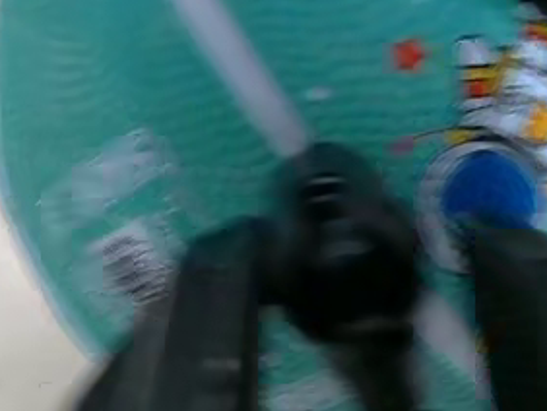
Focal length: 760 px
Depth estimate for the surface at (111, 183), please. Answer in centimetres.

about 11.9 cm

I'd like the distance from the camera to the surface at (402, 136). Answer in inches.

about 4.0 in

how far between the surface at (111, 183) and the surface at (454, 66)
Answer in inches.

about 2.2 in

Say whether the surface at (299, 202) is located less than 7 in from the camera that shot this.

yes

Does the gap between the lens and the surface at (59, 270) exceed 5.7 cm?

yes

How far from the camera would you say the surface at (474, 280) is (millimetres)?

about 90 mm

